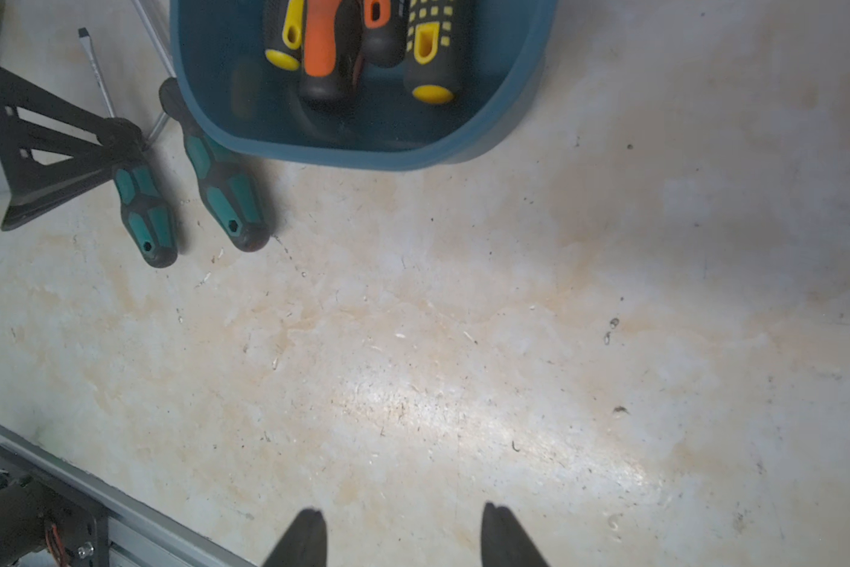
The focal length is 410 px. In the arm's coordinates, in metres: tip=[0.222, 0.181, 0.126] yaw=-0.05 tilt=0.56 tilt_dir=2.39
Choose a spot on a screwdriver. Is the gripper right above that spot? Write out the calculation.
Screwdriver: at (434, 45)
Going straight down, the gripper lands at: (511, 368)
Error right in the picture ≈ -0.029 m
Error up in the picture ≈ 0.133 m
Picture right, in the arm's axes = (cos(yaw), sin(yaw)) = (cos(-0.05), sin(-0.05)) = (0.999, -0.050)
Picture up, in the arm's axes = (-sin(yaw), cos(yaw)) = (0.050, 0.999)
Move = error right × picture right + error up × picture up = -0.029 × (0.999, -0.050) + 0.133 × (0.050, 0.999) = (-0.022, 0.134) m
Goal = tip + move = (0.222, 0.181) + (-0.022, 0.134) = (0.200, 0.315) m
Distance to move = √((-0.022)² + 0.134²) = 0.136 m
Lined up (within 0.02 m)? 0.136 ≥ 0.02, so no
